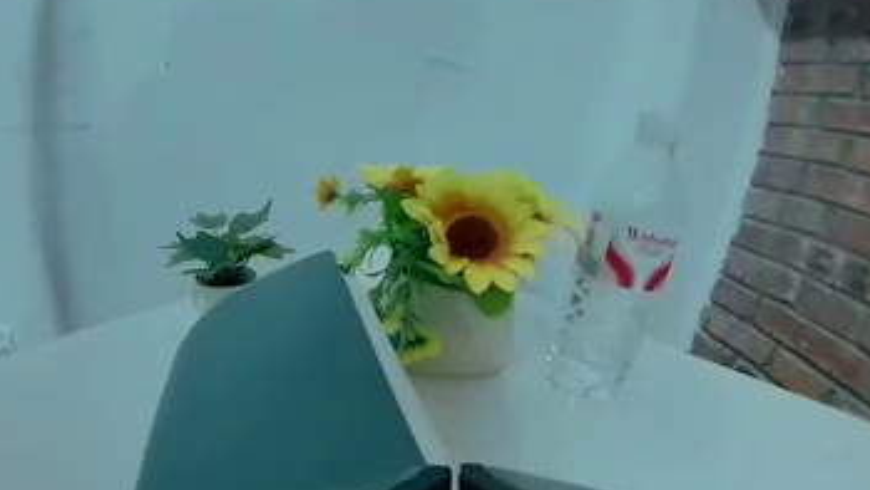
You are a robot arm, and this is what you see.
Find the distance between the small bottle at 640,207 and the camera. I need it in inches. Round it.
~9 in
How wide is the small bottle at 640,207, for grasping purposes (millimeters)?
~62 mm
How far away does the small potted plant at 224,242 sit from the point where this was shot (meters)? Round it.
~0.29 m
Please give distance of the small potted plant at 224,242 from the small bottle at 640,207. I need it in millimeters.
~318 mm
